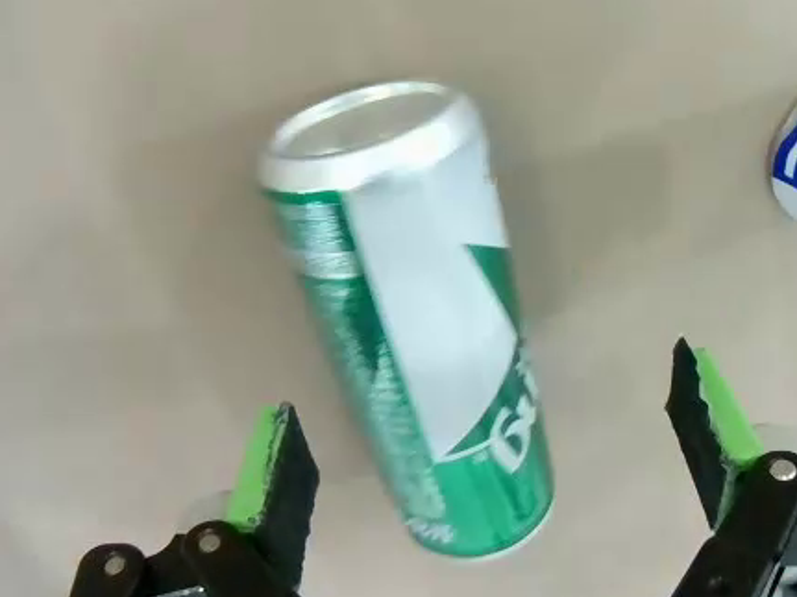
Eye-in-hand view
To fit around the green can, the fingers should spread 45 mm.
